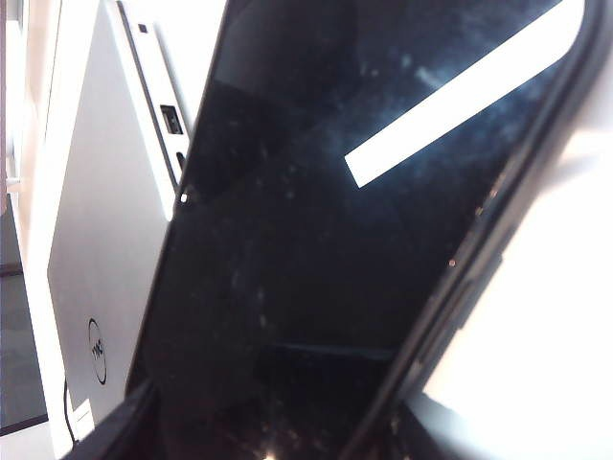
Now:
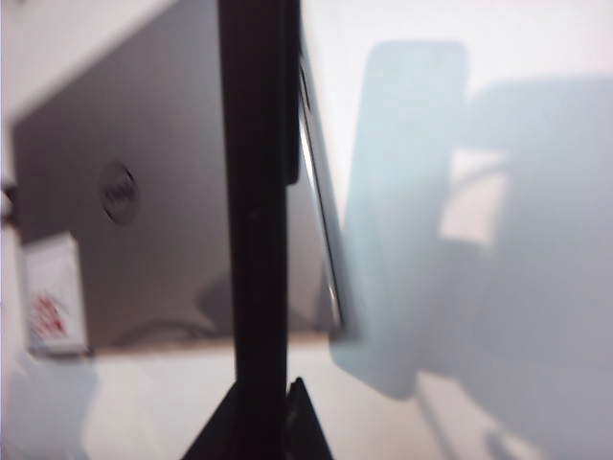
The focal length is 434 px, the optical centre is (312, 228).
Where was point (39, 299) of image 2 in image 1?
out of view
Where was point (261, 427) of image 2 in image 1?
moved
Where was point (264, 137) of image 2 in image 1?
moved
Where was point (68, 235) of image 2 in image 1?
[86, 398]
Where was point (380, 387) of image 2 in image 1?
out of view
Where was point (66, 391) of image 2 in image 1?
out of view
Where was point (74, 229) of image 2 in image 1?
[88, 394]
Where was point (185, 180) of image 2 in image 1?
[125, 336]
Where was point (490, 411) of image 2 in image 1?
out of view
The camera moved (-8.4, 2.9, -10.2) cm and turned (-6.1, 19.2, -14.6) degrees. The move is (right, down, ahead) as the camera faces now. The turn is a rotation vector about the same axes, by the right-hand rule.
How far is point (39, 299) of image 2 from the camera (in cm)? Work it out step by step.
Match in image 1: out of view, so can't triangulate
Depth by eye ≈ 37.8 cm
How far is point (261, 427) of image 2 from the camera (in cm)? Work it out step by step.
Match in image 1: it moved, so can't triangulate
Depth by eye ≈ 8.4 cm
